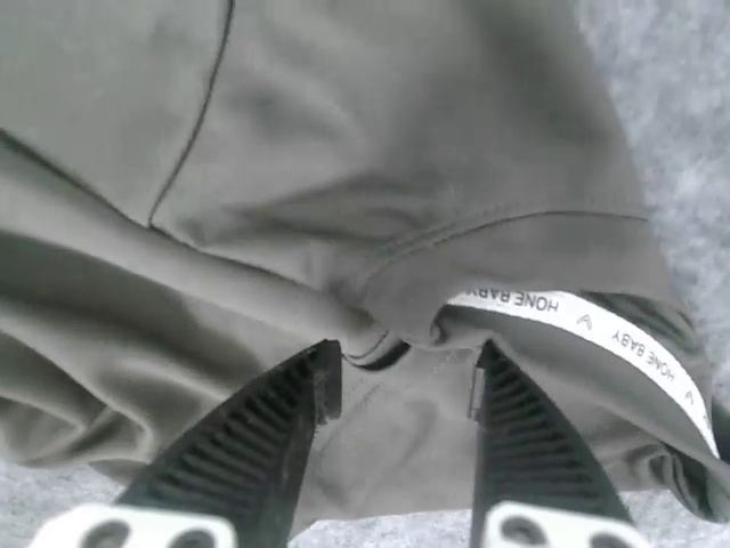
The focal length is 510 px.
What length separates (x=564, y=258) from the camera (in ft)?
0.415

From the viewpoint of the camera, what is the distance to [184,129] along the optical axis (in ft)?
0.415

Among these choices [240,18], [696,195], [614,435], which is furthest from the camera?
[614,435]

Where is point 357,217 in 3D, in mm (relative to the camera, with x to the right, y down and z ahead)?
(-5, -15, 130)

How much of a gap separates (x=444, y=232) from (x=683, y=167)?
0.063 metres

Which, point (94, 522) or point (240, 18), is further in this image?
point (240, 18)

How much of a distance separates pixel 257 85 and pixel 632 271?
0.103 meters

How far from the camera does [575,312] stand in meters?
0.135

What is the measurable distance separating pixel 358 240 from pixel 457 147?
3.3 cm

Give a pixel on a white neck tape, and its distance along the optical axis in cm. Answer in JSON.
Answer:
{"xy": [570, 321], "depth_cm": 13.6}

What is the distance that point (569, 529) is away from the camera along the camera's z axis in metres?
0.073

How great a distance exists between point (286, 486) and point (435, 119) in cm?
8.7

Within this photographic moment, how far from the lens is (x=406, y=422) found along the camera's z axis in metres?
0.172

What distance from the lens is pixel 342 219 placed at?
5.14 inches

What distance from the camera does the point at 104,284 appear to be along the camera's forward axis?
0.463 feet

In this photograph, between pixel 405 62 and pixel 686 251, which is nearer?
pixel 405 62

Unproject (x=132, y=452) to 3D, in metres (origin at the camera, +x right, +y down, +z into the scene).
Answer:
(-0.074, 0.054, 0.158)

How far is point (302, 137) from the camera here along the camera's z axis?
125mm
